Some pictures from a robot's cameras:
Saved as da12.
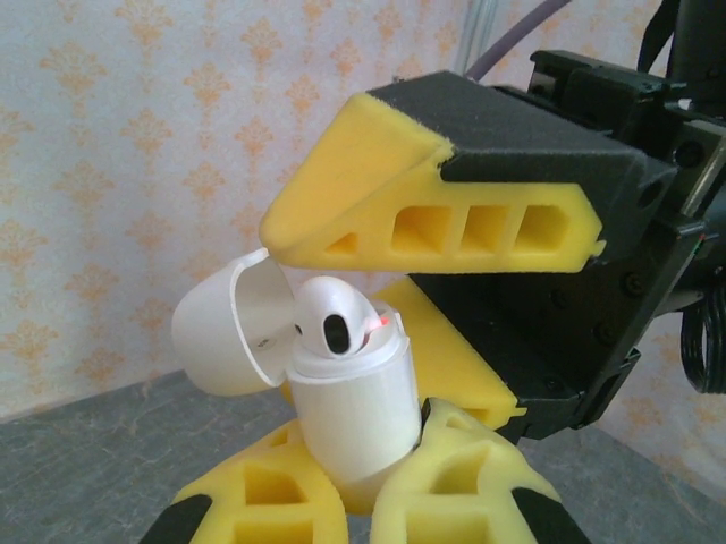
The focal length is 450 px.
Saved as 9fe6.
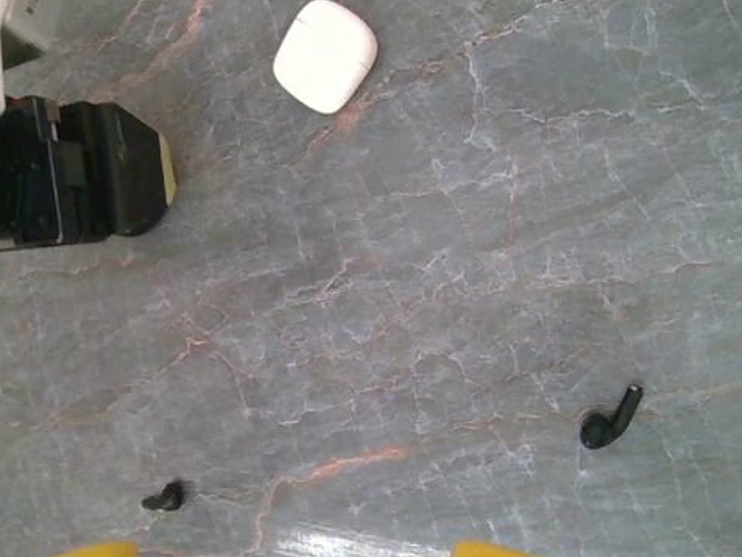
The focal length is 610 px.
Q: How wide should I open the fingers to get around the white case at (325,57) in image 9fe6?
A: 2 in
